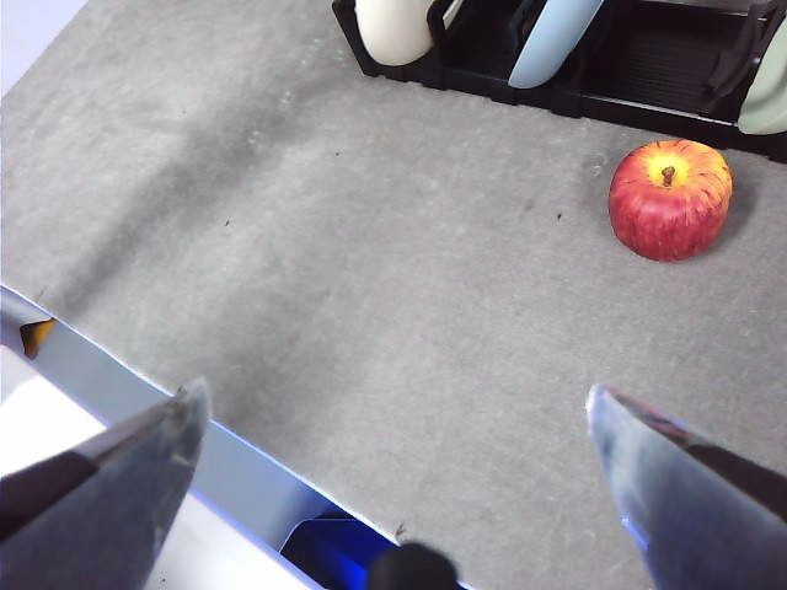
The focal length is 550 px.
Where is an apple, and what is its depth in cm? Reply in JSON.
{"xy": [670, 191], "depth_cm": 32.8}
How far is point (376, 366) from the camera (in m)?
0.407
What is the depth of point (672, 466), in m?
0.101
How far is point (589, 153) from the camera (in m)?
0.430
